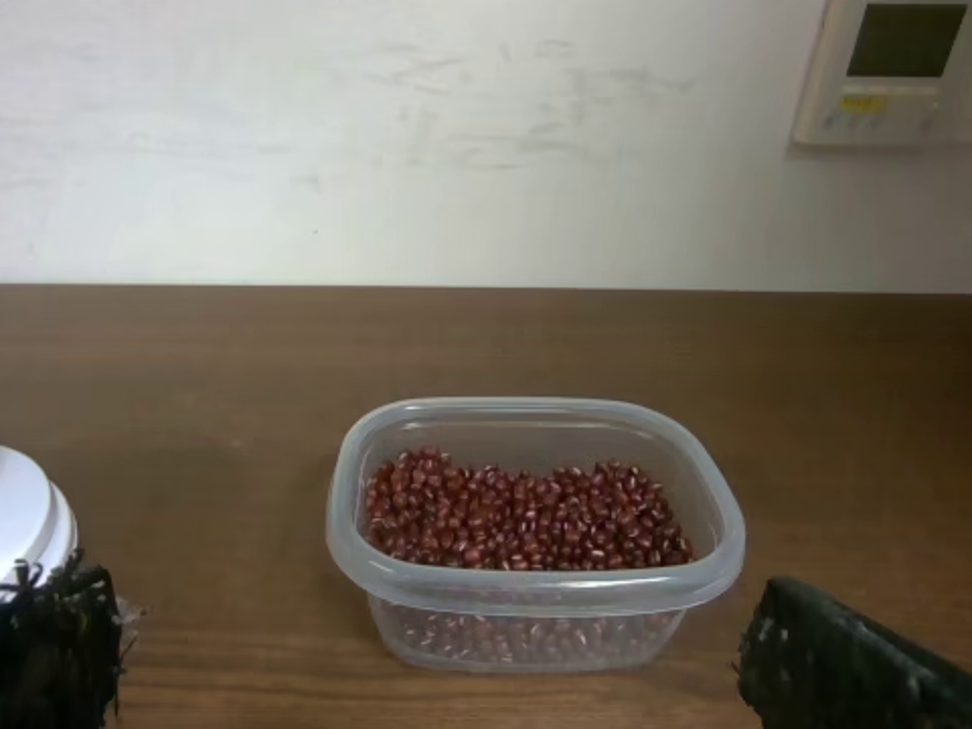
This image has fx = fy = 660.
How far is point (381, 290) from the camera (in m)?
0.622
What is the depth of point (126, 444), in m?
0.407
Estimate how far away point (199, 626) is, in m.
0.292
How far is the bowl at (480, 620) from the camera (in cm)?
24.7
